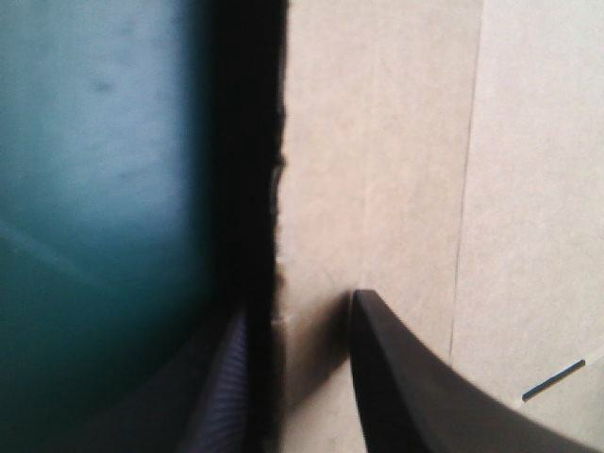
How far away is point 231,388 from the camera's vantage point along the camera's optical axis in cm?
8.9

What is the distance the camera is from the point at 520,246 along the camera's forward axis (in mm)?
200

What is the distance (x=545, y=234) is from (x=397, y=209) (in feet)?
0.358

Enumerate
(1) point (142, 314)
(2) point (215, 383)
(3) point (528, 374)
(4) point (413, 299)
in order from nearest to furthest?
(2) point (215, 383), (1) point (142, 314), (4) point (413, 299), (3) point (528, 374)

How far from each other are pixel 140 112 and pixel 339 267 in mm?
61

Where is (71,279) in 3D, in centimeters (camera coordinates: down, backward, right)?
(1.6, -9.9, -4.8)

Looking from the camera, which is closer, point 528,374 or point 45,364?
point 45,364

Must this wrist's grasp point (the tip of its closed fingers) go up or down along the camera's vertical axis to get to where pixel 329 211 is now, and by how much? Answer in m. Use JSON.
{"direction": "up", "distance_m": 0.029}

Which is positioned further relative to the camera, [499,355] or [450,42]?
[499,355]

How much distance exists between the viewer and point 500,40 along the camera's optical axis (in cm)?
16.4

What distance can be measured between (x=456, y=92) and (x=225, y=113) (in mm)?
81

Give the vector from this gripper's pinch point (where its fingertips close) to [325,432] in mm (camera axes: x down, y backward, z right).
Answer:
(31, -8, 6)

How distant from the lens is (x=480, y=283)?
0.188 metres

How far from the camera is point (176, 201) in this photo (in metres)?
0.110

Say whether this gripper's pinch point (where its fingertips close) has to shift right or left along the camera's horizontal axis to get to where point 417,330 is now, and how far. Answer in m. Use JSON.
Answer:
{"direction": "right", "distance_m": 0.039}

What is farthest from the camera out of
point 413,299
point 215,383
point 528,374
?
point 528,374

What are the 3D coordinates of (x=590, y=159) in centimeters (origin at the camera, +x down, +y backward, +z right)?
(-2.0, -22.0, 13.6)

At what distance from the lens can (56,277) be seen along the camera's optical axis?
9.8 centimetres

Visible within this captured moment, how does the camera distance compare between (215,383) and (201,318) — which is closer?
(215,383)

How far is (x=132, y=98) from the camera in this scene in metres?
0.101

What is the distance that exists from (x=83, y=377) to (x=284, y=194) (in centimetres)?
6.0

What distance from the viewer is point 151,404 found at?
7.0 centimetres

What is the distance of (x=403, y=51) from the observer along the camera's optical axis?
129 millimetres

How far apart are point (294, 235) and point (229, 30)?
5.0 centimetres

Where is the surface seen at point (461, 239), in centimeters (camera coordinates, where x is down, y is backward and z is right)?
(1.3, -17.3, 6.0)

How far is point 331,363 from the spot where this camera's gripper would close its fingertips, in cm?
1.3

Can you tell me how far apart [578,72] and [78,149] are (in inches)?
7.81
